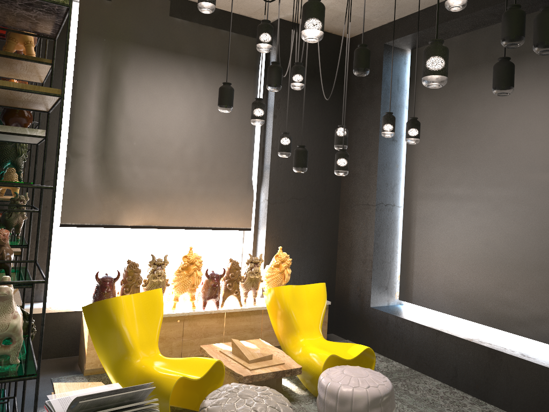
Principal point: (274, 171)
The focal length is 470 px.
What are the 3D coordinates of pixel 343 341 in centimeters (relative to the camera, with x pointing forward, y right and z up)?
(587, 86, -210)

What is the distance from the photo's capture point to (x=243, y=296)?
17.0ft

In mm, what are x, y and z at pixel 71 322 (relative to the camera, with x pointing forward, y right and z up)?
(4800, -2054, -1523)

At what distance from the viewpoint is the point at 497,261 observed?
15.6 feet

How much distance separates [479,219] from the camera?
4.98 m

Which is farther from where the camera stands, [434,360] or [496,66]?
[434,360]

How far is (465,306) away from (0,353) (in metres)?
4.55

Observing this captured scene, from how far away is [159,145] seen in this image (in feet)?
17.3

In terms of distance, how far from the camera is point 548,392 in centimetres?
383

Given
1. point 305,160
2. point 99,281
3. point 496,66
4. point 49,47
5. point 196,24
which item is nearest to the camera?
point 496,66

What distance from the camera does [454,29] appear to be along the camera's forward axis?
5229 mm

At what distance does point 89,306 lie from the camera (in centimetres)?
372

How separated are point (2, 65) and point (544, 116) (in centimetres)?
443

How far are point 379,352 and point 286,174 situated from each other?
2.34 m

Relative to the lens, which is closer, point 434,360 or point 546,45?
point 434,360

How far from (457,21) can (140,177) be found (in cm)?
377

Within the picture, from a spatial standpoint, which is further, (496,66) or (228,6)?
(228,6)

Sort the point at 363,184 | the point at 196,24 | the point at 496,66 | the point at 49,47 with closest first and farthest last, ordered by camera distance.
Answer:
the point at 496,66
the point at 49,47
the point at 196,24
the point at 363,184

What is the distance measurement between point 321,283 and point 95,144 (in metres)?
2.76

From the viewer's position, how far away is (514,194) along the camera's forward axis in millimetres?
4666

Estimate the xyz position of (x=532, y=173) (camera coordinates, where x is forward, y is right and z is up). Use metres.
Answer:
(4.52, 2.46, -0.01)

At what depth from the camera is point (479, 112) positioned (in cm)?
509

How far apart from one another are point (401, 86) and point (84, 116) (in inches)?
148
